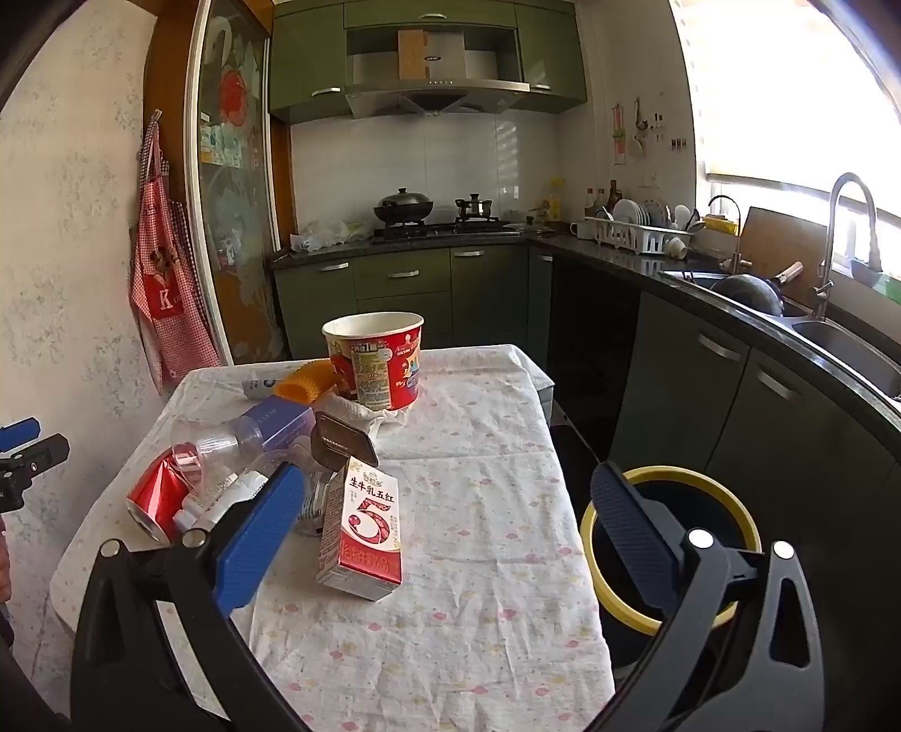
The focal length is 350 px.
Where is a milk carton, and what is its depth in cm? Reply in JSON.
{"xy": [364, 532], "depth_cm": 22.4}
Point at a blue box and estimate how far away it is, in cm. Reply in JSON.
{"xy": [279, 420], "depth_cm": 34.6}
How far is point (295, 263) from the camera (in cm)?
148.1
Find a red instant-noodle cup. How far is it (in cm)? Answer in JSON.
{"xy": [375, 361], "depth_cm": 39.0}
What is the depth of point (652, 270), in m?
0.853
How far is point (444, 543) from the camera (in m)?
0.266
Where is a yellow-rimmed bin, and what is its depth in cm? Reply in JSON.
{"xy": [710, 509], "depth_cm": 31.7}
